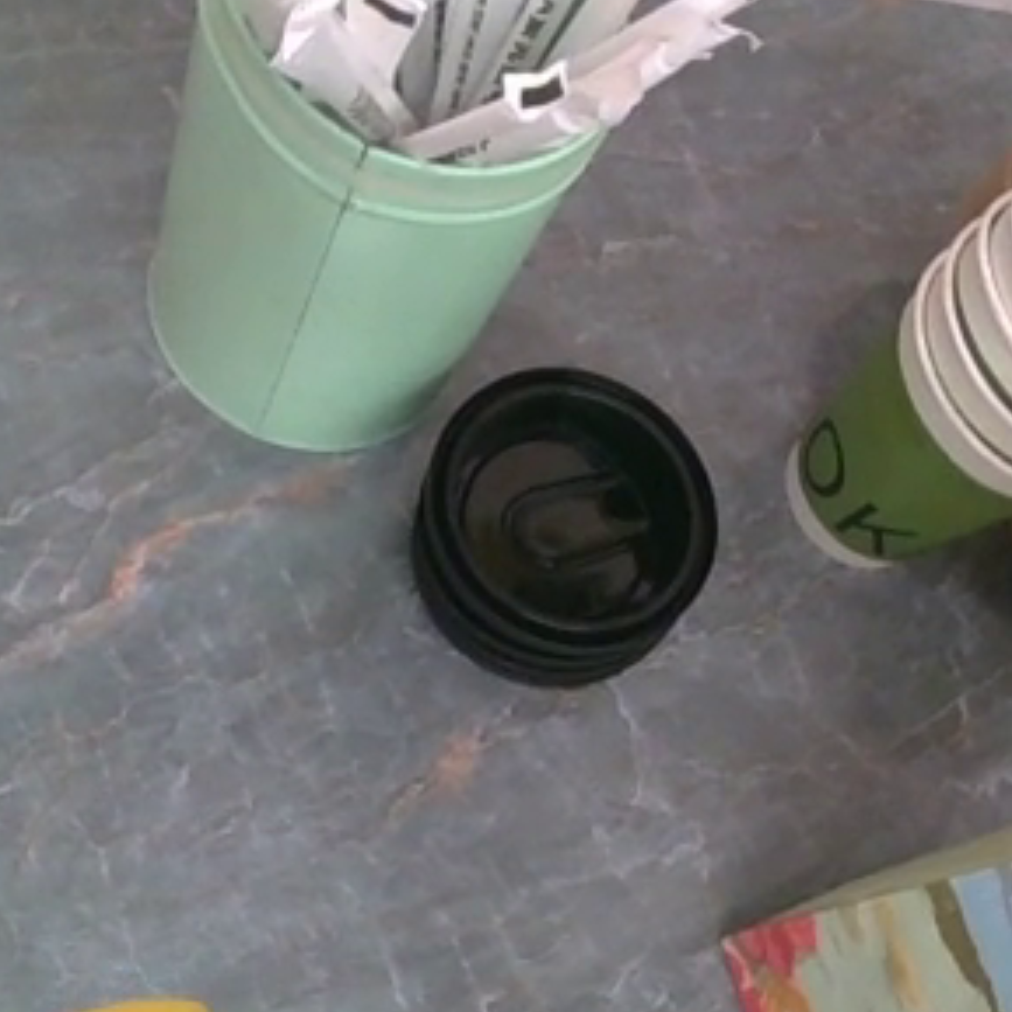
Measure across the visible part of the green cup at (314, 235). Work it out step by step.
Real size: about 9.5 cm
Edges: (172, 173), (492, 314)
Size in pixels = sqrt((492 - 172)^2 + (314 - 173)^2) = 350 px
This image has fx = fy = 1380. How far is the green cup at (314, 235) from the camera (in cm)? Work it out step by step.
Depth = focal length * real size / size in pixels = 1380 * 9.5 / 350 = 37.5 cm
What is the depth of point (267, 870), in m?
0.396
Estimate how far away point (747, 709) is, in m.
0.476
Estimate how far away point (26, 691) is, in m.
0.388
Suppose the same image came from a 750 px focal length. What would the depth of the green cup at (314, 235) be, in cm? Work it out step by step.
Depth = focal length * real size / size in pixels = 750 * 9.5 / 350 = 20.4 cm
